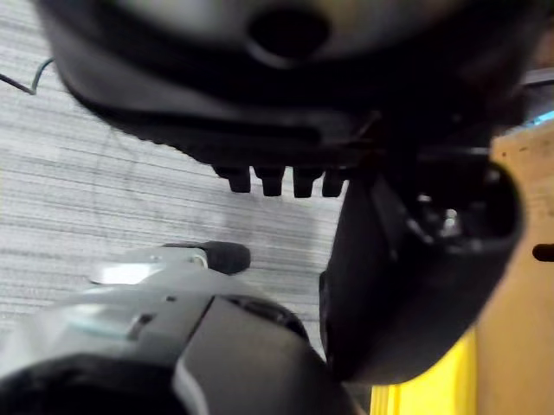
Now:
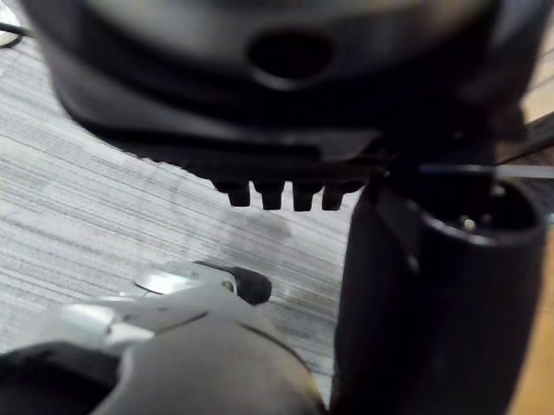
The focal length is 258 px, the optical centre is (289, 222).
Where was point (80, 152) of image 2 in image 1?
[9, 155]
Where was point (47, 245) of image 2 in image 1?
[2, 261]
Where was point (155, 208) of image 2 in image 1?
[107, 199]
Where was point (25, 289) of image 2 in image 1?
out of view
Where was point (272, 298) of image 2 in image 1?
[252, 264]
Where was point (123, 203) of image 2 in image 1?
[70, 201]
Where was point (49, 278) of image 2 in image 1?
[15, 294]
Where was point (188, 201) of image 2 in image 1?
[141, 184]
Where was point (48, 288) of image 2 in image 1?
[16, 304]
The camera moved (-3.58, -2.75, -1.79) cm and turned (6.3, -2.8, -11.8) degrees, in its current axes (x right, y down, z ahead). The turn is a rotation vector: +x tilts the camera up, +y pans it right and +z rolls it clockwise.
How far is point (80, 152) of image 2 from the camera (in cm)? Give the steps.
In image 1: (9, 155)
Lens distortion: too large to triangulate
Depth ~ 50.5 cm
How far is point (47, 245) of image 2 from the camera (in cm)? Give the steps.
In image 1: (2, 261)
Lens distortion: too large to triangulate
Depth ~ 47.5 cm
